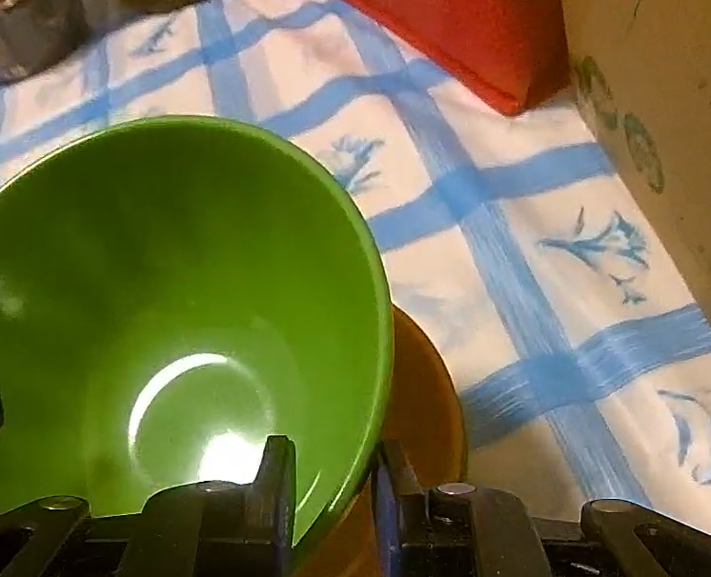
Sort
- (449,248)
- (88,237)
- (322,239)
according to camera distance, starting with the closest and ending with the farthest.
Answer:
(322,239)
(88,237)
(449,248)

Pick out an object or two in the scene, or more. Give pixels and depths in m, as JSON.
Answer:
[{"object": "orange bowl", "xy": [425, 389], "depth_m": 0.187}]

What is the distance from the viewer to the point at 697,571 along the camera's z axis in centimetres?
7.4

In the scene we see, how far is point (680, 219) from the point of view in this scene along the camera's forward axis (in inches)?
11.64

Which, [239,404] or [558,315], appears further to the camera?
[558,315]

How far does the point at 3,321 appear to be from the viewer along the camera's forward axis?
0.620 feet

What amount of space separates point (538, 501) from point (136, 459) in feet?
0.54

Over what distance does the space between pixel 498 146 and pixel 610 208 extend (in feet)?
0.25

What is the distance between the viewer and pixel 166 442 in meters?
0.20

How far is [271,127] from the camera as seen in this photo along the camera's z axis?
45.2cm

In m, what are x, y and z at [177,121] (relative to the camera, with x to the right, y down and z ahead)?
(-0.045, -0.043, 0.176)

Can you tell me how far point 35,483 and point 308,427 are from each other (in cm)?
8.2

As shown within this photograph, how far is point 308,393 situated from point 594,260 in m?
0.20

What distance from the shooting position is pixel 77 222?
19.2 cm

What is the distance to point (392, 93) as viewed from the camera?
43.8 cm

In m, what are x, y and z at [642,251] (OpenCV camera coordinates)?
(0.143, -0.018, 0.335)

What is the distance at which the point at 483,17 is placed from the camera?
0.36m

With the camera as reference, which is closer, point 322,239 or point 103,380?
point 322,239
